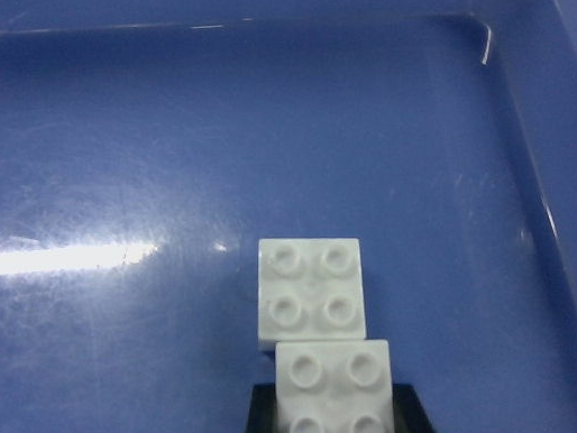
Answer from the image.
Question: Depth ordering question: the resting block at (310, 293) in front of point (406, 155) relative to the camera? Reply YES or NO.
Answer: YES.

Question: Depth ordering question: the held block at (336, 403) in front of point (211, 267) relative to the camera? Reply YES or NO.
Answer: YES.

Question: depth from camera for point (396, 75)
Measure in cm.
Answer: It's roughly 21.7 centimetres from the lens.

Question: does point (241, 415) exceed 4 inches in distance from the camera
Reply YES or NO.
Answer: YES.

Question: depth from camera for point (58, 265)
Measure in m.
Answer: Around 0.181 metres.

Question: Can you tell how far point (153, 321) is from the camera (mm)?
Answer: 174 millimetres from the camera.

